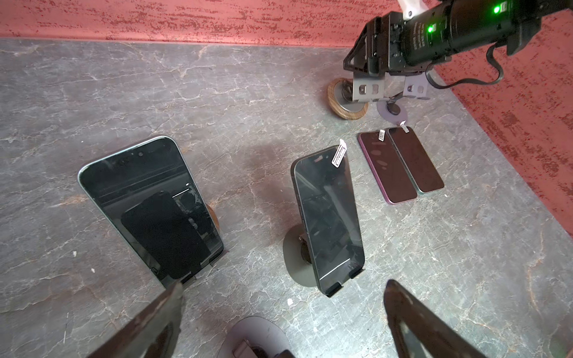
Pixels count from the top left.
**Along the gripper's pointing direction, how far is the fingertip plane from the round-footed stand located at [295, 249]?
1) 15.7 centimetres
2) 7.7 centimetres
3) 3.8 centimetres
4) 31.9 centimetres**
1

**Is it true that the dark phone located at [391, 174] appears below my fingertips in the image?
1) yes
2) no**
2

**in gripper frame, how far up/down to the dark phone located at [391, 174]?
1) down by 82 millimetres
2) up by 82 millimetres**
1

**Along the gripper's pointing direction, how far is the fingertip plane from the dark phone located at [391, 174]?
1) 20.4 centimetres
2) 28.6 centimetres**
2

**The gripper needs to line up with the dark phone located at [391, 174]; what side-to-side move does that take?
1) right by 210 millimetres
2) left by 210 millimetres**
1

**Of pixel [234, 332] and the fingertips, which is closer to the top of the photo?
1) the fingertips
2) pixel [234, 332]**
1

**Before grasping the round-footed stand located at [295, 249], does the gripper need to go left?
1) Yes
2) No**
2

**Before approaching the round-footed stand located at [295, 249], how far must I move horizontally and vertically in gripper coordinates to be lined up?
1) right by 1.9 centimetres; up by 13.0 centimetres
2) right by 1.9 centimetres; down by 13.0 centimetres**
2

